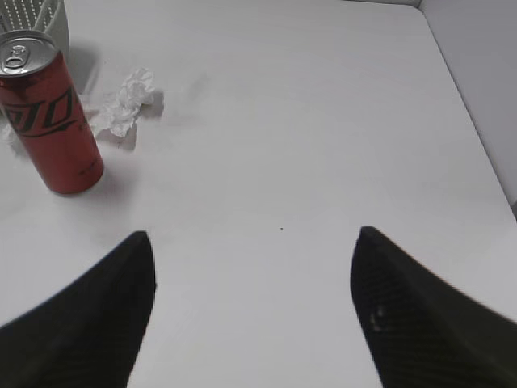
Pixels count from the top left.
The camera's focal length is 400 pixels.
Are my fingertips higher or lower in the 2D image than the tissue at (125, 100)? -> lower
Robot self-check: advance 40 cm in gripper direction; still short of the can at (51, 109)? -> no
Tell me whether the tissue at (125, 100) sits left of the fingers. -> yes
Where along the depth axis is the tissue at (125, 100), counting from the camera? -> roughly 43.2 cm
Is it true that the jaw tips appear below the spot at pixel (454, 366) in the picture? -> no
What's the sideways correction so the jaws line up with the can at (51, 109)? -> 15.0 cm to the left
